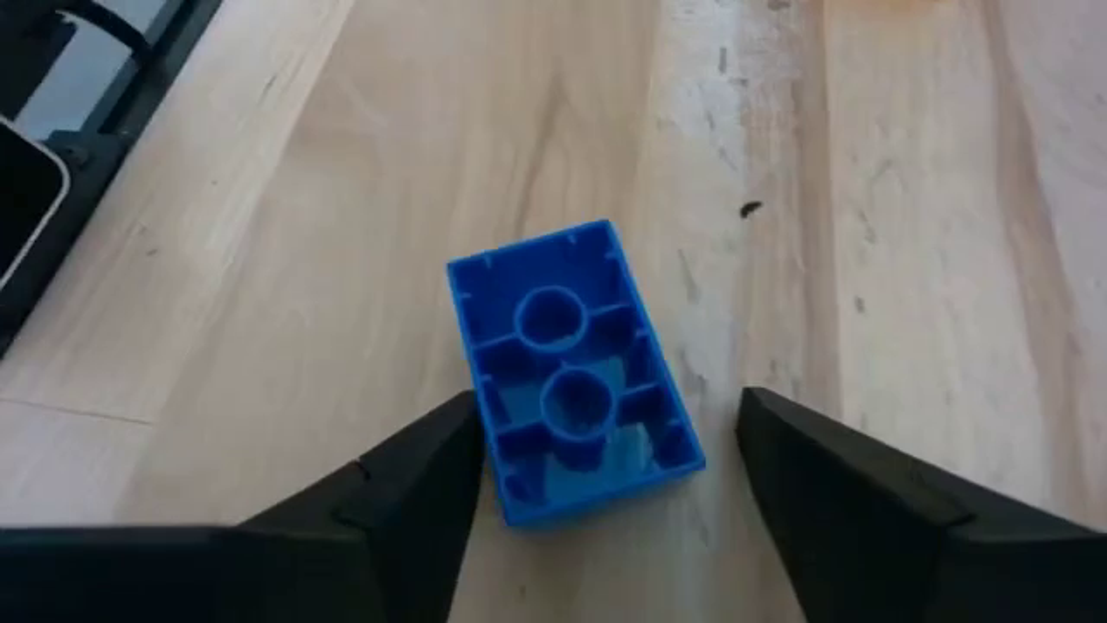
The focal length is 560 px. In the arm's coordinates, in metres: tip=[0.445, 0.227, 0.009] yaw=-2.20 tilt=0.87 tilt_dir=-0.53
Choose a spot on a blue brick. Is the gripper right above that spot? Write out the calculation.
Blue brick: at (571, 371)
Spot straight below the gripper: (611, 408)
Error right in the image ≈ -0.006 m
Error up in the image ≈ -0.001 m
Image right, in the arm's axes = (cos(yaw), sin(yaw)) = (cos(-2.20), sin(-2.20)) = (-0.589, -0.808)
Image up, in the arm's axes = (-sin(yaw), cos(yaw)) = (0.808, -0.589)
Move = error right · image right + error up · image up = -0.006 · (-0.589, -0.808) + (-0.001) · (0.808, -0.589) = (0.003, 0.005) m
Goal = tip + move = (0.445, 0.227) + (0.003, 0.005) = (0.448, 0.232) m
Length of the move = √(0.003² + 0.005²) = 0.006 m
Lined up (within 0.02 m)? 0.006 < 0.02, so yes
